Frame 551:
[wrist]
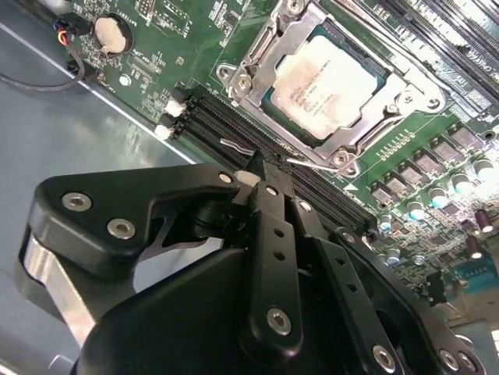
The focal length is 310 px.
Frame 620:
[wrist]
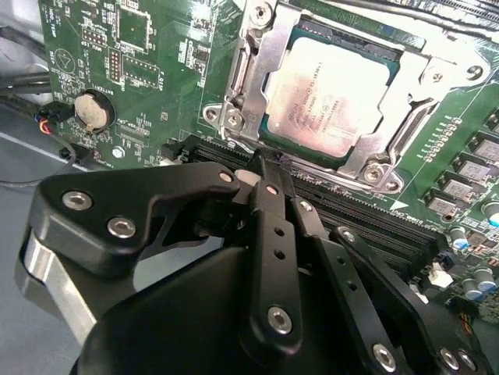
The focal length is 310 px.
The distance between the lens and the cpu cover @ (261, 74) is 5.1 inches.
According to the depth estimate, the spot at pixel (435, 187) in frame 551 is 6.9 inches from the camera.
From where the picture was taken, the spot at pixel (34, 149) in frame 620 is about 7.7 inches away.
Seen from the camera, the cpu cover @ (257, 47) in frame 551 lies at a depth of 6.1 inches.
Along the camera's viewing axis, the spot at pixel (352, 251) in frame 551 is 4.4 inches out.
